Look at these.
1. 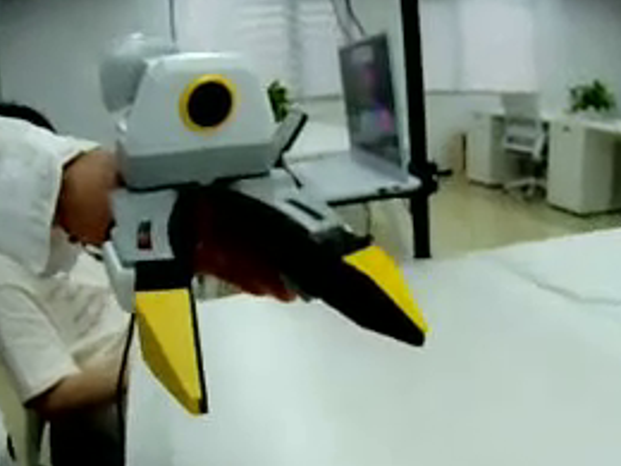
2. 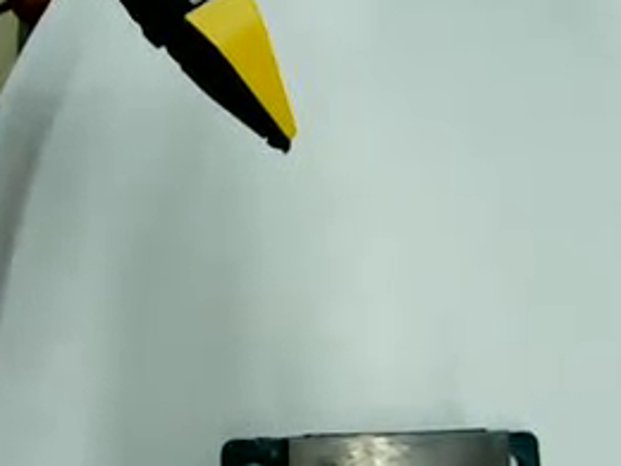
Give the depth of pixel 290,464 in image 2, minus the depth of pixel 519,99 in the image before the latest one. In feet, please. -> -13.4 ft
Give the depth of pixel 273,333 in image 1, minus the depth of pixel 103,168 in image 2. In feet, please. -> 1.0 ft
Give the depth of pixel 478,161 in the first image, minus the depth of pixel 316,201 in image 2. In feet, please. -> 14.7 ft
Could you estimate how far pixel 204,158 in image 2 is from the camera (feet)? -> approximately 0.9 ft
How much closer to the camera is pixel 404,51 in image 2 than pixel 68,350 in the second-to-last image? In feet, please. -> 1.7 ft
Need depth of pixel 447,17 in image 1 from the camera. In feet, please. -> approximately 15.6 ft
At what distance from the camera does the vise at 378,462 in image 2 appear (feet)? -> approximately 0.5 ft
